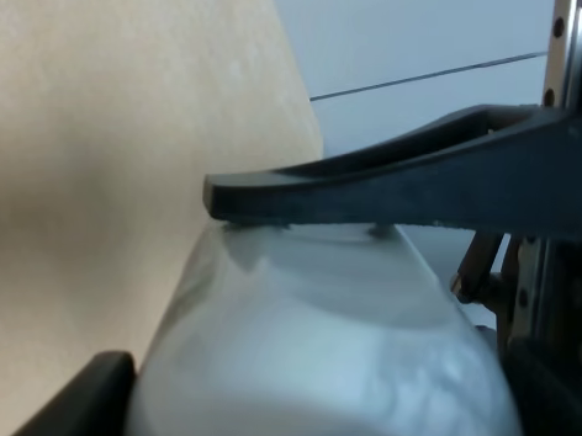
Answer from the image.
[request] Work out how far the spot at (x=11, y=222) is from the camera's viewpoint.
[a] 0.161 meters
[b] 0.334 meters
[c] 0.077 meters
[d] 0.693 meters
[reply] b
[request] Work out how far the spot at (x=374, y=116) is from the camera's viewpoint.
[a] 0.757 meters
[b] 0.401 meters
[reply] a
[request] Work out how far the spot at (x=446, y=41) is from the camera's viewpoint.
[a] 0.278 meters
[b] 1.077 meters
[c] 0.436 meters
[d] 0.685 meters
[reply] d
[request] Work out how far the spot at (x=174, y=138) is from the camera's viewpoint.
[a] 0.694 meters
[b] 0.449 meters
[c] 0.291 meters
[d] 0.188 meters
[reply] b
